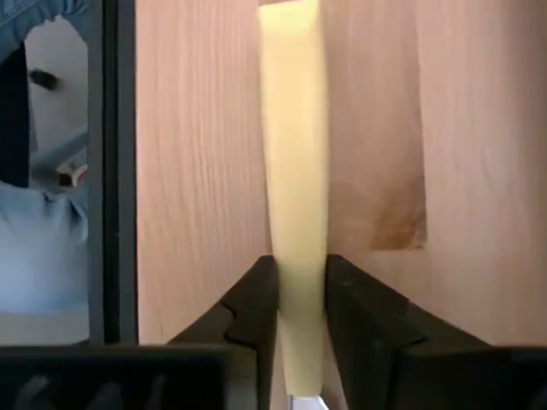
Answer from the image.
Prompt: pixel <192, 327> further than 44 millimeters from cam
Response: yes

Prompt: Camera-wise, pixel <348, 335> or pixel <335, 370>, which is closer?
Response: pixel <348, 335>

Prompt: Tell me the distance from the camera to pixel <211, 310>.
Response: roughly 71 millimeters

Prompt: Please report the distance between the lens and pixel <287, 273>.
Response: roughly 95 millimeters

Prompt: How far back from the lens is pixel <382, 361>?
Response: roughly 65 millimeters

Prompt: What is the distance between pixel <287, 273> and pixel <192, 327>, measured point to point?
Response: roughly 36 millimeters

